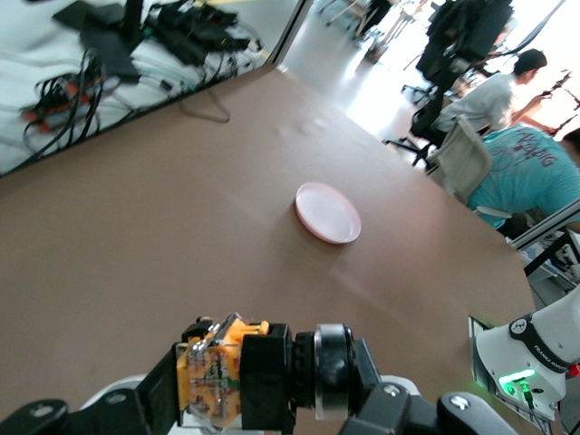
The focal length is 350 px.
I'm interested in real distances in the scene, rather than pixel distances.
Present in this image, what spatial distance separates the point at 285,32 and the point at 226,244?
0.867 m

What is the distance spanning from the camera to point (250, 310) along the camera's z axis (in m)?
0.600

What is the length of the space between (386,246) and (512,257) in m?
0.661

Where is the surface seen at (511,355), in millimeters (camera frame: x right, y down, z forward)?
(480, 295, 764)

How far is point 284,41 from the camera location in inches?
47.34

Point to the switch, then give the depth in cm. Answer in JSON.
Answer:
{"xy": [211, 377], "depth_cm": 12.7}

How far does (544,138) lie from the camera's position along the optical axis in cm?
155.2

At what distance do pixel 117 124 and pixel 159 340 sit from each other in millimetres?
454

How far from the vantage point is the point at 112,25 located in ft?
2.760

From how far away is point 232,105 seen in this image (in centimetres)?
98.5

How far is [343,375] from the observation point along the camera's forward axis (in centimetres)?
12.5

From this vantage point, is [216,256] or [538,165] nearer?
[216,256]

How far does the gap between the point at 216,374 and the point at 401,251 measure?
877 millimetres

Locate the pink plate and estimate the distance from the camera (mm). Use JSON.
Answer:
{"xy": [327, 214], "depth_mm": 862}

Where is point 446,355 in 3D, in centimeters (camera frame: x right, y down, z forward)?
(33.7, 29.5, 76.7)

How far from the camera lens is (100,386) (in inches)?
16.89

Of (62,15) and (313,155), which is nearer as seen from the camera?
(62,15)

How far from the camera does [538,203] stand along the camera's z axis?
153.6cm

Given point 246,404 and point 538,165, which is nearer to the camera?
point 246,404
